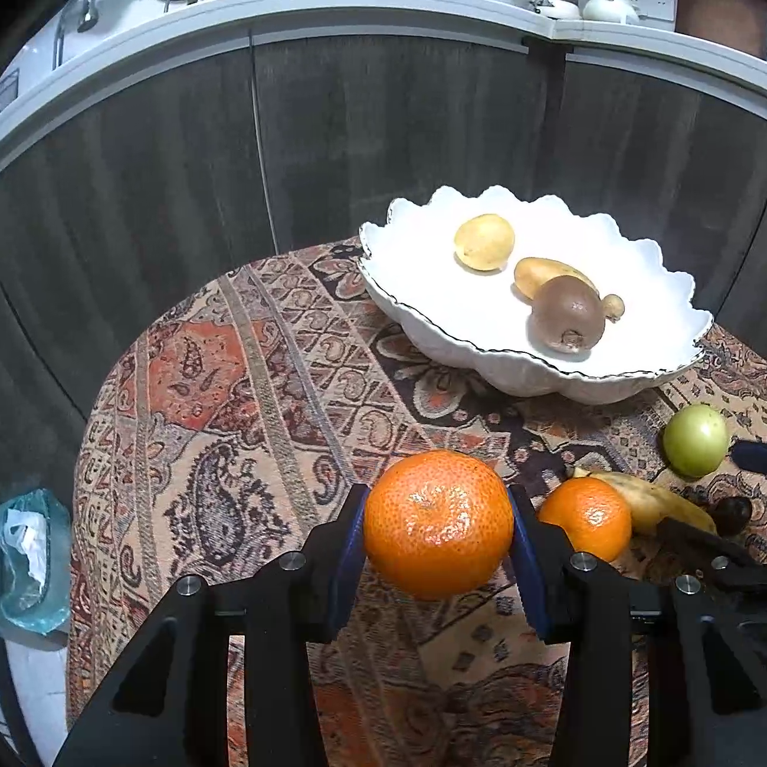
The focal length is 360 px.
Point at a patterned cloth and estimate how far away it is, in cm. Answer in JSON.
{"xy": [275, 390], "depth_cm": 23.4}
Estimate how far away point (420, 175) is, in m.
0.449
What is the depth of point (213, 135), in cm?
26.6
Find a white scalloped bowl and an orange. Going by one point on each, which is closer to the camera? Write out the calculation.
White scalloped bowl: pixel (465, 318), depth ~ 28.7 cm
Orange: pixel (439, 515), depth ~ 9.1 cm
Depths: 9.1 < 28.7
Closer to the camera: orange
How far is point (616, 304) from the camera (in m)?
0.286
